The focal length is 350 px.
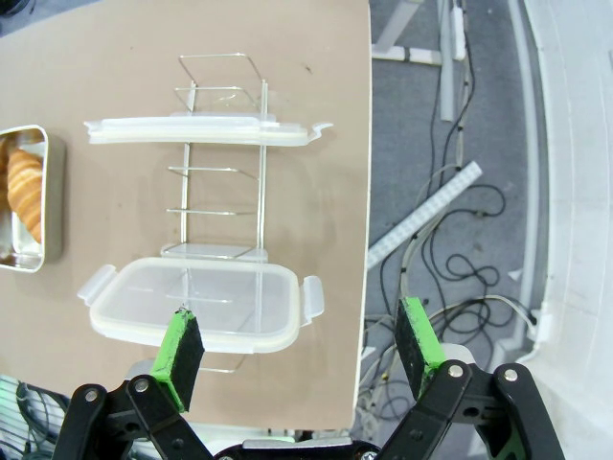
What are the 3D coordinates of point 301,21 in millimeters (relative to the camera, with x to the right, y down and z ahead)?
(-7, -261, 370)

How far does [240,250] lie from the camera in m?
0.395

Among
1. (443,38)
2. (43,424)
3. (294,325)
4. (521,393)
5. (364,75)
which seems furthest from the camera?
(443,38)

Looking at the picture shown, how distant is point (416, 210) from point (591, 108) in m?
0.818

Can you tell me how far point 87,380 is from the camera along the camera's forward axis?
1.349ft

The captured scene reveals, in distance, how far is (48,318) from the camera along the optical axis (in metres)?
0.401

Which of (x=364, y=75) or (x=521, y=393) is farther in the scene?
(x=364, y=75)

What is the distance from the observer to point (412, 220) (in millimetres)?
1282

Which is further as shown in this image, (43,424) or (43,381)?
(43,424)

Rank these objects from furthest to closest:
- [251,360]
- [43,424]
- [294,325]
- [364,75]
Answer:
[43,424]
[251,360]
[364,75]
[294,325]

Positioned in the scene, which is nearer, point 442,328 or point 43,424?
point 43,424

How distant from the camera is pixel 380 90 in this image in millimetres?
1244

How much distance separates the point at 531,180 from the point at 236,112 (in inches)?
54.22

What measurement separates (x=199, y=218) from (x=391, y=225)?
1013 mm

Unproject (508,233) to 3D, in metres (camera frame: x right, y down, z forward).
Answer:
(0.844, -0.013, 1.295)

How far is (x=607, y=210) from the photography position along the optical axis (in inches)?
34.34

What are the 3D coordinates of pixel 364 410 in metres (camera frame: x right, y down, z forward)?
(0.250, 0.752, 1.366)

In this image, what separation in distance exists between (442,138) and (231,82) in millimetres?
1103

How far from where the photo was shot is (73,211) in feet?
1.271

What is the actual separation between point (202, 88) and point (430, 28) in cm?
127.0

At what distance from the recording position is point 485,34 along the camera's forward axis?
1.210 metres

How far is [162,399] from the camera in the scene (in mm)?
82

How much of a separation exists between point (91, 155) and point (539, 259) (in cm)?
155.6
